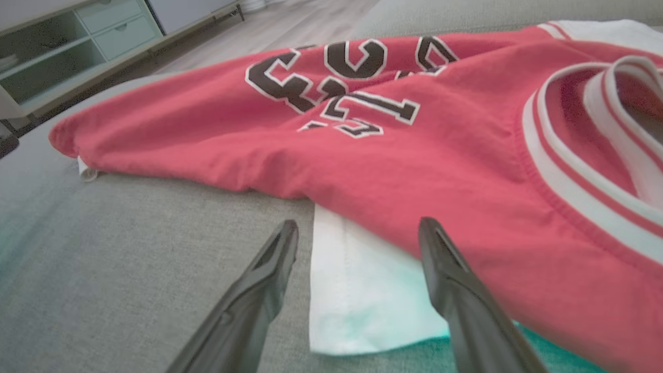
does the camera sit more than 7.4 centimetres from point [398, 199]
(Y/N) Y
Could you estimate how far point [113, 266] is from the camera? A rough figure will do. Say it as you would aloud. eighteen centimetres
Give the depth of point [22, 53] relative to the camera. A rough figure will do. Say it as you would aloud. one hundred sixty-three centimetres
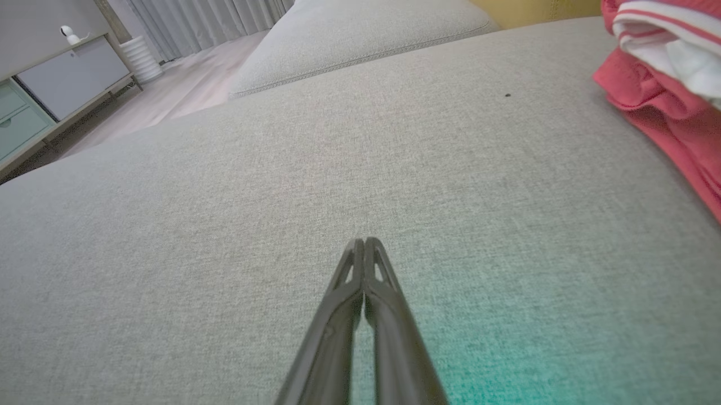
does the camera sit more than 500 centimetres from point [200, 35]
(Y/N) N
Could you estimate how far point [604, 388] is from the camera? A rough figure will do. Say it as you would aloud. nine centimetres
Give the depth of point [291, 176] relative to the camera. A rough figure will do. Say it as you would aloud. eighteen centimetres
